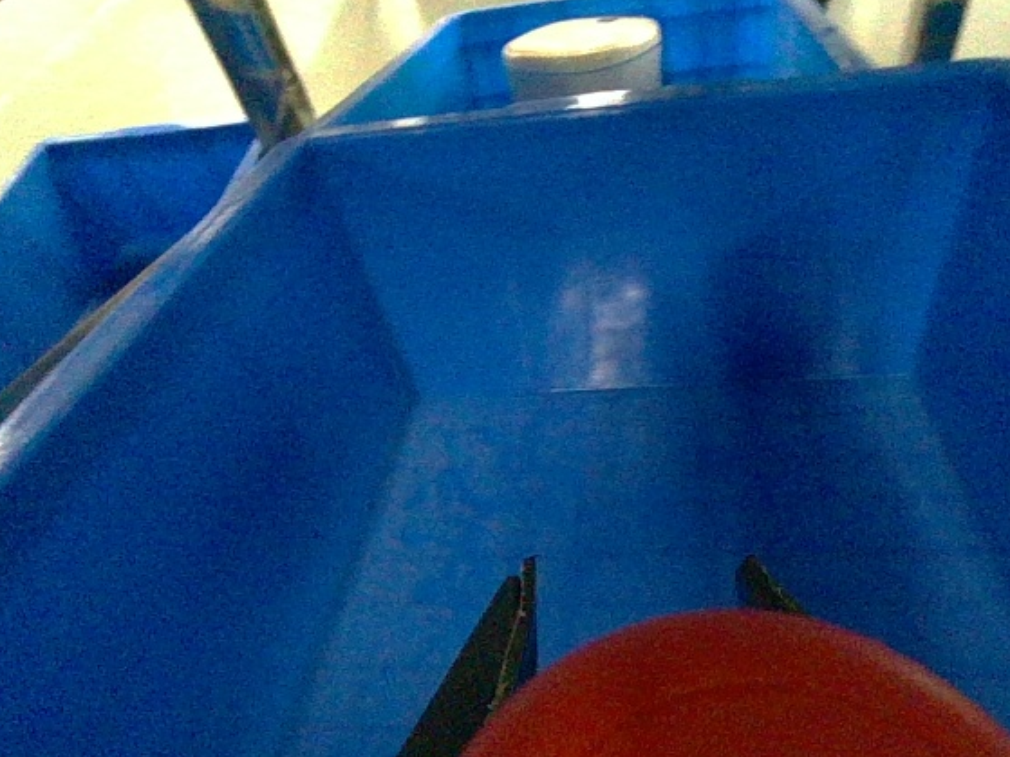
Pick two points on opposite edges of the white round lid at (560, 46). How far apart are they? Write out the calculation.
True size: about 14.1 cm
Edges: (504, 51), (661, 38)
Apparent size = sqrt((661 - 504)^2 + (51 - 38)^2) = 158 px
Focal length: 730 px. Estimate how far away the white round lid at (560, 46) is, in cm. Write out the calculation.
Distance = focal length * true size / apparent size = 730 * 14.1 / 158 = 65.1 cm
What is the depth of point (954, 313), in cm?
35.1
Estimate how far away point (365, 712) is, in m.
0.316
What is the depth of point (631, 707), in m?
0.068
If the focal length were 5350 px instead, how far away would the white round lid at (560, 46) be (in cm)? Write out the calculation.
Distance = focal length * true size / apparent size = 5350 * 14.1 / 158 = 477.4 cm
